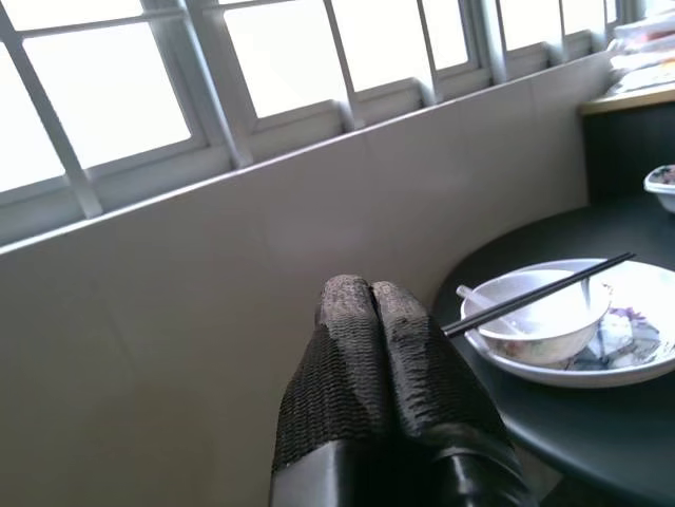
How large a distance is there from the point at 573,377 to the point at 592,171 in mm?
691

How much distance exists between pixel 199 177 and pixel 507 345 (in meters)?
0.408

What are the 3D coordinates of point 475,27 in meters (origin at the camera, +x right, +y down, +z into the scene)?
(0.254, -0.423, 0.812)

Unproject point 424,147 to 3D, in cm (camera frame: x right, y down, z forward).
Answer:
(12.6, -15.7, 64.8)

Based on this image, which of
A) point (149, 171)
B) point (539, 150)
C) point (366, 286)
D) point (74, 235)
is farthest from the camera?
point (539, 150)

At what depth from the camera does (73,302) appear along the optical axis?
0.420 m

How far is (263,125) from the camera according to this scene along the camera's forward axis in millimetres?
591

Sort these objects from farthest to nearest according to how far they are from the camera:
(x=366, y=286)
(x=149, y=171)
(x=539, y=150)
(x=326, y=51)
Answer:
(x=539, y=150) → (x=326, y=51) → (x=149, y=171) → (x=366, y=286)

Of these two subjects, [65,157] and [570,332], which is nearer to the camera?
[570,332]

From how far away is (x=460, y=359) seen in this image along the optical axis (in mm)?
69

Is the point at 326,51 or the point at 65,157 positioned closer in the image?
the point at 65,157

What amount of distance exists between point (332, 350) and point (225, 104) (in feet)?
1.724

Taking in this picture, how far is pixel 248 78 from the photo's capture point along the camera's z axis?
58.0 cm

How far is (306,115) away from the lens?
62.6 centimetres

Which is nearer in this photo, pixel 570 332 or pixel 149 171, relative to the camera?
pixel 570 332

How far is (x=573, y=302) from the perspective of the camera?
0.423 metres

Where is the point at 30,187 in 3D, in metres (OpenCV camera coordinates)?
(-0.331, -0.069, 0.457)

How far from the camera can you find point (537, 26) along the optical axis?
2.993 ft

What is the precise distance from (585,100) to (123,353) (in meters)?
0.930

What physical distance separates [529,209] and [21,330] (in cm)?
79.2

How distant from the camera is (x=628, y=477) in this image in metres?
0.288

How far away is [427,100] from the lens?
0.740 metres

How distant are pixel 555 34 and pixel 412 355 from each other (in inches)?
41.53
